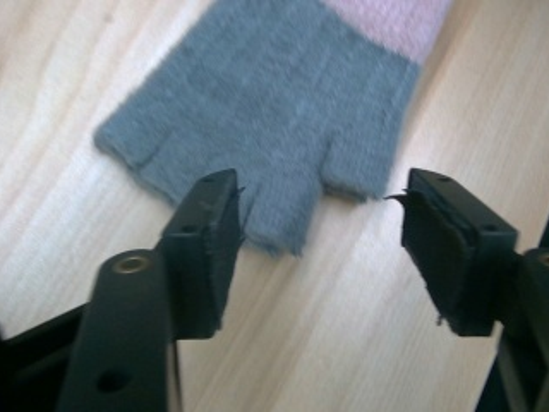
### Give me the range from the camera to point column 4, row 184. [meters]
By my estimate, point column 4, row 184 is 0.160 m from the camera.

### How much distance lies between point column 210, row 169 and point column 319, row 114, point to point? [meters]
The real-world distance between point column 210, row 169 and point column 319, row 114 is approximately 0.054 m.

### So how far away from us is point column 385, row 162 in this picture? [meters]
The distance from the camera to point column 385, row 162 is 0.166 m.

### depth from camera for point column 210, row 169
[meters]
The distance between the lens and point column 210, row 169 is 0.160 m.

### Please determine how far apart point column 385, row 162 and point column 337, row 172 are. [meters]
In the real scene, point column 385, row 162 and point column 337, row 172 are separated by 0.023 m, point to point.

